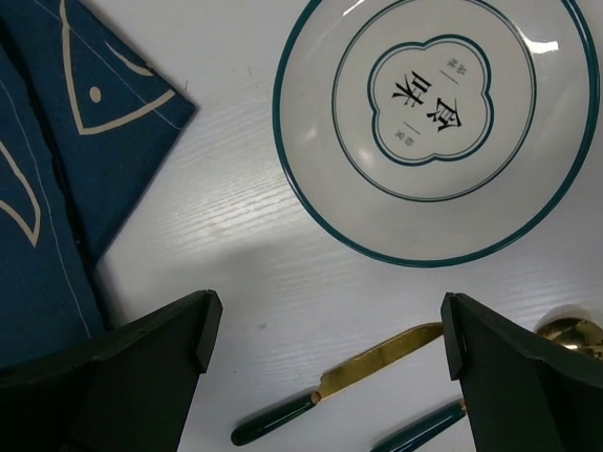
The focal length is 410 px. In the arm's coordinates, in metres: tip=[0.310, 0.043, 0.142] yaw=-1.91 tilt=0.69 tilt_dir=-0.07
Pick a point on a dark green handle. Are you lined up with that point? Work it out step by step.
Dark green handle: at (277, 416)
Going straight down, the gripper lands at: (377, 241)
Gap right in the image: about -0.075 m
Gap up in the image: about -0.139 m
Image right, in the arm's axes = (cos(yaw), sin(yaw)) = (cos(-1.91), sin(-1.91)) = (-0.333, -0.943)
Image up, in the arm's axes = (-sin(yaw), cos(yaw)) = (0.943, -0.333)
Move = gap right * image right + gap up * image up = -0.075 * (-0.333, -0.943) + (-0.139) * (0.943, -0.333) = (-0.106, 0.117) m
New position = tip + move = (0.310, 0.043) + (-0.106, 0.117) = (0.204, 0.160) m
Distance to move = sqrt((-0.106)^2 + 0.117^2) = 0.158 m
Lined up (within 0.02 m)? 0.158 >= 0.02, so no
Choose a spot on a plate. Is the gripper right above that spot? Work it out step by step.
Plate: at (435, 116)
Going straight down, the gripper lands at: (377, 241)
Gap right in the image: about 0.033 m
Gap up in the image: about 0.076 m
Image right, in the arm's axes = (cos(yaw), sin(yaw)) = (cos(-1.91), sin(-1.91)) = (-0.333, -0.943)
Image up, in the arm's axes = (-sin(yaw), cos(yaw)) = (0.943, -0.333)
Move = gap right * image right + gap up * image up = 0.033 * (-0.333, -0.943) + 0.076 * (0.943, -0.333) = (0.061, -0.056) m
New position = tip + move = (0.310, 0.043) + (0.061, -0.056) = (0.371, -0.013) m
Distance to move = sqrt(0.061^2 + (-0.056)^2) = 0.083 m
Lined up (within 0.02 m)? 0.083 >= 0.02, so no
